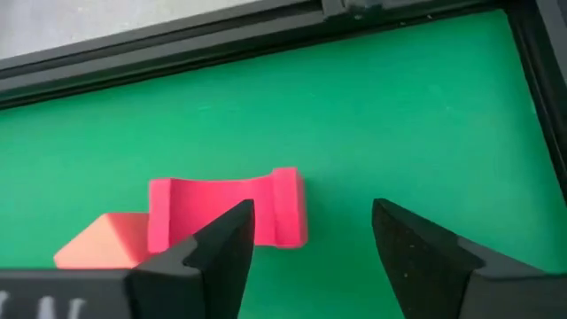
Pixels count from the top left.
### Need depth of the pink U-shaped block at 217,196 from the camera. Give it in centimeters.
12.4 cm

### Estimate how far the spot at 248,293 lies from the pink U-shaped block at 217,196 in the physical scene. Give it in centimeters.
4.7 cm

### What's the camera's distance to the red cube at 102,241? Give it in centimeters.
11.4 cm

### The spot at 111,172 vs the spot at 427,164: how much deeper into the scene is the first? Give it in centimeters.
2.9 cm

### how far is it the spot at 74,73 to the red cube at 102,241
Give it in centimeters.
9.4 cm

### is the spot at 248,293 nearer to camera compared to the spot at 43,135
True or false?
true

